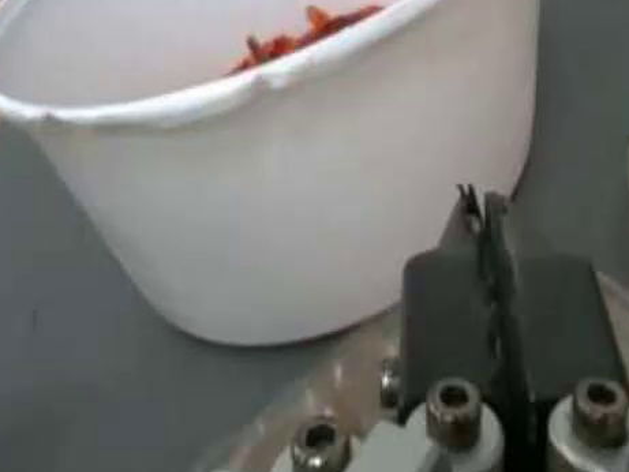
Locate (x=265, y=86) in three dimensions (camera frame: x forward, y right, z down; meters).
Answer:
(0.179, -0.012, -0.029)

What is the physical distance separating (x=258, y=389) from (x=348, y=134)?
9.4 centimetres

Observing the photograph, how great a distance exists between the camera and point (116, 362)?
0.30m

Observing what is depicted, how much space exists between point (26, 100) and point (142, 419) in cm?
10.3

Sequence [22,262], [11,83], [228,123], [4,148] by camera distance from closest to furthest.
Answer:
1. [228,123]
2. [11,83]
3. [22,262]
4. [4,148]

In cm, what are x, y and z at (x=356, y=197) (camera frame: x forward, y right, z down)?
(21.1, 1.4, -0.9)

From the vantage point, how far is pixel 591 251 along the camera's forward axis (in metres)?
0.23

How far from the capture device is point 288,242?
214 mm

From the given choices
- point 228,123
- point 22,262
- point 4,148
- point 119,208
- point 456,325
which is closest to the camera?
point 456,325

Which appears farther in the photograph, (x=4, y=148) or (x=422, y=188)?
(x=4, y=148)

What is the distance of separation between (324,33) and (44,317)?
17.2cm

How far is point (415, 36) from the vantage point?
0.19 meters

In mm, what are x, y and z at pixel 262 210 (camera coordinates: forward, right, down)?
(206, -14, -6)

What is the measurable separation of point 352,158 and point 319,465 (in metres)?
0.12

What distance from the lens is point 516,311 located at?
109mm

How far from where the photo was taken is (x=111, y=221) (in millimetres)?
232

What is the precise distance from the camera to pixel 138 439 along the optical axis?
0.27m

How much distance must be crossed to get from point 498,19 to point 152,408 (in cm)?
17.1

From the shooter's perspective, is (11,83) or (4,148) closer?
(11,83)

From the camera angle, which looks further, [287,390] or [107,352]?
[107,352]

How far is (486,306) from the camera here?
0.12m

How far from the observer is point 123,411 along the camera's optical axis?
277 mm

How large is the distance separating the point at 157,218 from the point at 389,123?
0.07m
